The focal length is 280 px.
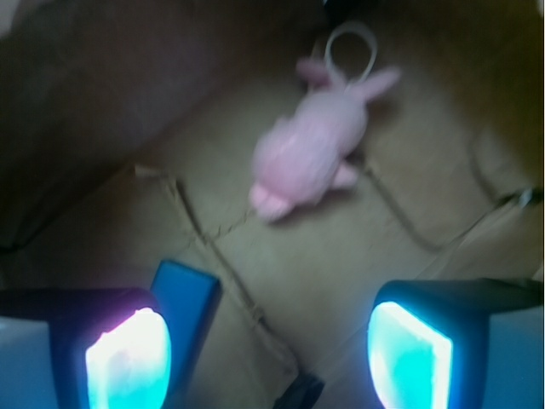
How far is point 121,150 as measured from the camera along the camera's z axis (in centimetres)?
17.3

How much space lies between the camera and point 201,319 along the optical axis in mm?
149

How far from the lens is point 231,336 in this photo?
15.7cm

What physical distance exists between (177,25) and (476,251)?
21.1 cm

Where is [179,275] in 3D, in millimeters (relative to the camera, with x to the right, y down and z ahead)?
(-43, 37, 152)

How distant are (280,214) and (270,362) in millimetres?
82

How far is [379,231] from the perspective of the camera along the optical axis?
0.171m

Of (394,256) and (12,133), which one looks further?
(394,256)

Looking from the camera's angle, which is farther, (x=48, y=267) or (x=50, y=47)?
(x=48, y=267)

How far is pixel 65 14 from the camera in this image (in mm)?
99

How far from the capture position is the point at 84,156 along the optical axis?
0.159 m

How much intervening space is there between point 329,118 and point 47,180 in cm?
15.7

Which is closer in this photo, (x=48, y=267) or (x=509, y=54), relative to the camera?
(x=509, y=54)

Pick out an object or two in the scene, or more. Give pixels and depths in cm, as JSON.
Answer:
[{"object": "blue block", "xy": [187, 298], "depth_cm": 15.0}, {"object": "bunny", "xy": [315, 145], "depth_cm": 13.7}]

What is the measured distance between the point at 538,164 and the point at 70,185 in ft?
0.901

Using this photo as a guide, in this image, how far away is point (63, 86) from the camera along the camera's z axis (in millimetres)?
121

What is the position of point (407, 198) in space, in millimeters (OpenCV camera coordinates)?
(93, -6, 173)

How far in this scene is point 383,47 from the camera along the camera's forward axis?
178mm
